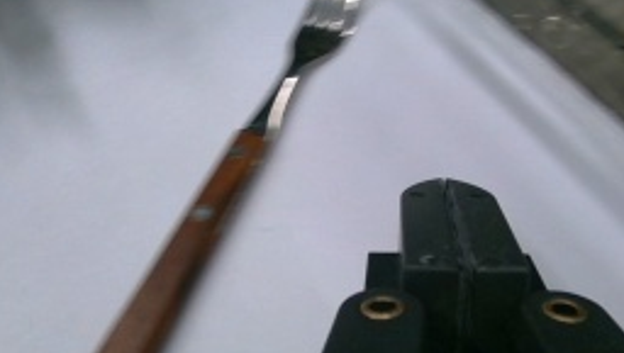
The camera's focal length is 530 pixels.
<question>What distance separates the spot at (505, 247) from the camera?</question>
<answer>Approximately 7.5 cm.</answer>
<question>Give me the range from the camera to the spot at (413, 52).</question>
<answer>Somewhere near 22.3 cm.</answer>
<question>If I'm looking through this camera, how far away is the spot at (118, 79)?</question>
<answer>Roughly 25.0 cm.</answer>
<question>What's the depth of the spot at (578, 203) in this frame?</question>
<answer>Somewhere near 17.1 cm.</answer>
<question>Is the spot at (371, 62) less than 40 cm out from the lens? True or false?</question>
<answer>True.</answer>
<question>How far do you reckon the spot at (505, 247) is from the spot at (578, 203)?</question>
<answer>I'd say 11.5 cm.</answer>
